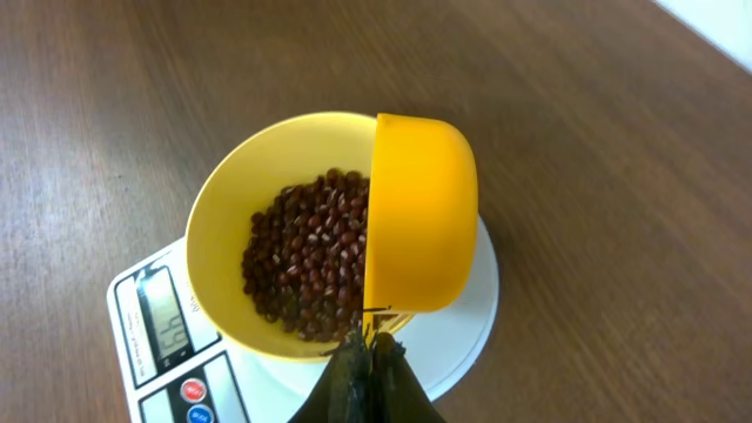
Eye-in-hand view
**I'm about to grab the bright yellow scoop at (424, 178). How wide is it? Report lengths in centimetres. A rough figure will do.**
3 cm

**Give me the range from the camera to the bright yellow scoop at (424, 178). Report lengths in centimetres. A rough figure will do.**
12 cm

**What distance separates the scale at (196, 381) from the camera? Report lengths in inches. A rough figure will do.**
8 in

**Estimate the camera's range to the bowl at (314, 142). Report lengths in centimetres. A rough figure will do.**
21 cm

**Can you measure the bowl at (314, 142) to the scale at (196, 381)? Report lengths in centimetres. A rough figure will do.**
14 cm

